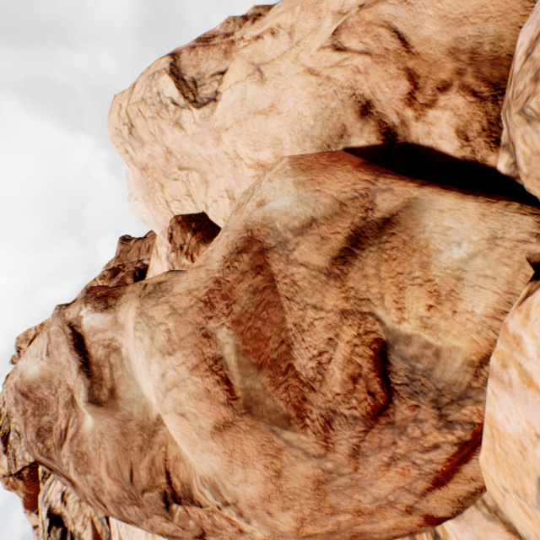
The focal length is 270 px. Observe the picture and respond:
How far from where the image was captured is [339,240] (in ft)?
16.5

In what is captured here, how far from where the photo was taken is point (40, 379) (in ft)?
31.3

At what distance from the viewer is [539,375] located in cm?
294

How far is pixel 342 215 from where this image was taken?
5074 millimetres

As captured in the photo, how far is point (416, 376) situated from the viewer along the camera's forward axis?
13.4 ft

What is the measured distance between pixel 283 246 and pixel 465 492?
16.8 ft

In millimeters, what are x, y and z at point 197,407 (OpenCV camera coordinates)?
(-1313, 2511, 4914)

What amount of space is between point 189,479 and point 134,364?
2.98 m

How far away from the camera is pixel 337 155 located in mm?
5363

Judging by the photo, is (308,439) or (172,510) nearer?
(308,439)

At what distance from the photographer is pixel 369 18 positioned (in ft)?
20.3

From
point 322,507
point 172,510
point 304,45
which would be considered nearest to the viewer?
point 322,507

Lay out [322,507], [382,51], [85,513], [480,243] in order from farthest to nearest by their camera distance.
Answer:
[85,513]
[382,51]
[322,507]
[480,243]

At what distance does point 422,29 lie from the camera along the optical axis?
5.75m

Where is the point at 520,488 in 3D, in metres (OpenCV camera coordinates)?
(3.00, 2.63, 3.24)

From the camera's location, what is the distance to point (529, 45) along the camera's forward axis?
13.2 feet

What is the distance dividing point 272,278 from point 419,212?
9.66 feet

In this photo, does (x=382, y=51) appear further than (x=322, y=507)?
Yes

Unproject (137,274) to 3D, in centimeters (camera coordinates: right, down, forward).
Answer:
(-618, 22, 1264)

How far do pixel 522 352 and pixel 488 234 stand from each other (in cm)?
179

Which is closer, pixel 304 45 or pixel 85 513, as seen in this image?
pixel 304 45

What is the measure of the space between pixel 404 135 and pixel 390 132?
1.07ft

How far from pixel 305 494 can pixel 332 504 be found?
0.54m
